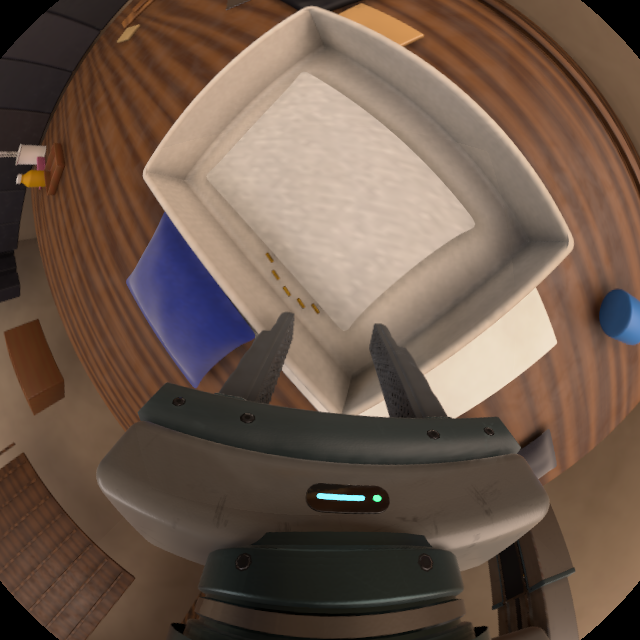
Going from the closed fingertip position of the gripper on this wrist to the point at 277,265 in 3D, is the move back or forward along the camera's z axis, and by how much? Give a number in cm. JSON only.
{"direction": "forward", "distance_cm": 6.2}

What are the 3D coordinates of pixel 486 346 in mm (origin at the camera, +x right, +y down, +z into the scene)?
(193, 31, 243)

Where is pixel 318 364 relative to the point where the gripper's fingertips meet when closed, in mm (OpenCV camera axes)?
(-12, 35, 39)

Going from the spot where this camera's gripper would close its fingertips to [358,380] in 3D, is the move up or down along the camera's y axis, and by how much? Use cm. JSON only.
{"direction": "down", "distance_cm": 5.7}

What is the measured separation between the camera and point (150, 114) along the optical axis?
10.38 inches

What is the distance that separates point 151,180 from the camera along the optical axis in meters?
0.203

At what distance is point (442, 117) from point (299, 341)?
0.273 metres

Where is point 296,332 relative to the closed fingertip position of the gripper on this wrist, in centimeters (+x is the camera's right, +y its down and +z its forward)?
(-3.5, 0.3, 4.6)

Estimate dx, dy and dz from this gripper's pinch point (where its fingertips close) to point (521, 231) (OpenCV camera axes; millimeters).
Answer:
(204, -104, -16)

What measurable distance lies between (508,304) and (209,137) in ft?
1.193

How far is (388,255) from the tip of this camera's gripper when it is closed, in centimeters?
9.2

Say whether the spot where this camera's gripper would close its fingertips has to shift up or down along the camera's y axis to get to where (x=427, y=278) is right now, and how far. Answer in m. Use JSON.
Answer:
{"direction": "up", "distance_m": 0.052}

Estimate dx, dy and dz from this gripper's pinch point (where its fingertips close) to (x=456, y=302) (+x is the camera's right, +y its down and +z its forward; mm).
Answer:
(131, -28, 24)

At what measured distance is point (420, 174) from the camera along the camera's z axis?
195 millimetres

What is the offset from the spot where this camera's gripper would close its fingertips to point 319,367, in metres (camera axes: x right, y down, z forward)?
(-0.011, 0.038, 0.037)

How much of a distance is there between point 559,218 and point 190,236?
0.332 m

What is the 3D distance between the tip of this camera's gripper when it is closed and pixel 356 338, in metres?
0.071

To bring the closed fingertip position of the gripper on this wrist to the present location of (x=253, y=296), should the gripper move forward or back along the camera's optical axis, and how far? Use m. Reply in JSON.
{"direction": "forward", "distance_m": 0.024}

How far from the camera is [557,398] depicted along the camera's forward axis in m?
0.236

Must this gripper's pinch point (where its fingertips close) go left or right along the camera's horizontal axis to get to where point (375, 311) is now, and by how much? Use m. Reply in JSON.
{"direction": "right", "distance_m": 0.048}
